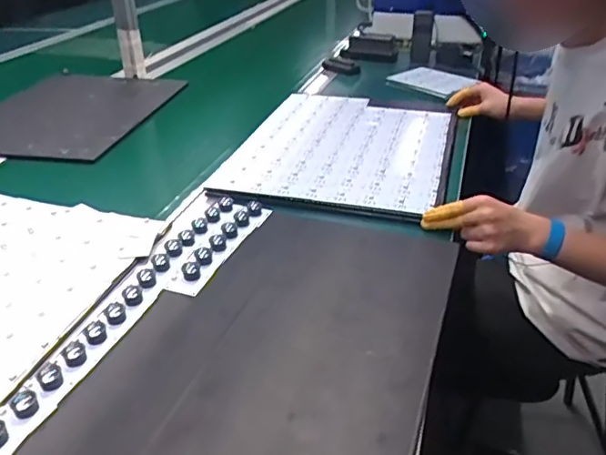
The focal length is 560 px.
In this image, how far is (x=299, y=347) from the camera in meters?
0.566

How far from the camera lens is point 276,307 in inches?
25.07

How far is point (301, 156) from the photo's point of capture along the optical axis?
3.126 feet

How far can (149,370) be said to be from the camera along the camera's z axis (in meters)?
0.545

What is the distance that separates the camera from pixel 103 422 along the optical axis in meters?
0.497

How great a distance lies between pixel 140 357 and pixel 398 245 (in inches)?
14.10

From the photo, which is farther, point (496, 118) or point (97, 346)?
point (496, 118)

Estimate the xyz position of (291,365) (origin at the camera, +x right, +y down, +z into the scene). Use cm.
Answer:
(-1.1, 13.5, 54.7)

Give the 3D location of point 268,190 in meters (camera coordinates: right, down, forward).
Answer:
(-0.052, -0.056, 0.849)

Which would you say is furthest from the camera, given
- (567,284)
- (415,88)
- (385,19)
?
(385,19)

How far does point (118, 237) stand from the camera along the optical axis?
0.759 m

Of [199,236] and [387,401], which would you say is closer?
[387,401]

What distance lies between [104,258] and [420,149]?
57.9 cm

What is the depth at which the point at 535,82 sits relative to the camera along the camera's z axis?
7.100ft

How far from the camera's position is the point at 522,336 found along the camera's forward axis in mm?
888

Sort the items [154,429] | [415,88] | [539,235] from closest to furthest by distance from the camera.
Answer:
[154,429], [539,235], [415,88]

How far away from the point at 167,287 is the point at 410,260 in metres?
0.301

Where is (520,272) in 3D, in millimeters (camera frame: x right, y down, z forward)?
(354, 73, 911)

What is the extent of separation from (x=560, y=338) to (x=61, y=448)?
2.360 feet

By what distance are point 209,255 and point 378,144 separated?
44.7 cm

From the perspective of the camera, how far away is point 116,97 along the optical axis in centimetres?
130.2

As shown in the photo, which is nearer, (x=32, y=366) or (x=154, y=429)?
(x=154, y=429)

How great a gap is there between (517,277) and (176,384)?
612 mm
